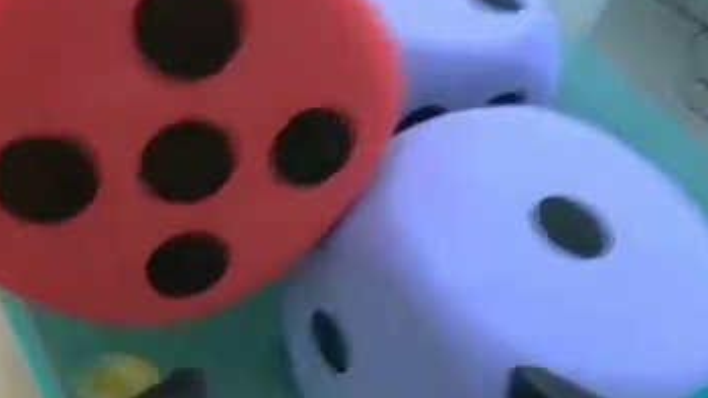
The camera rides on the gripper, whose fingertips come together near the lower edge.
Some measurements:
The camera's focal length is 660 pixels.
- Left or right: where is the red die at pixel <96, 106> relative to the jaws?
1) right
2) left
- 2
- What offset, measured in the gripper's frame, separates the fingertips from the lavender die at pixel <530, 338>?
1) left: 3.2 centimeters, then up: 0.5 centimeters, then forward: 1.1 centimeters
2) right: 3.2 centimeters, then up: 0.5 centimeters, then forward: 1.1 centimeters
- 2
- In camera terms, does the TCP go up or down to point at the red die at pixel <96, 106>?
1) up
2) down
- 1
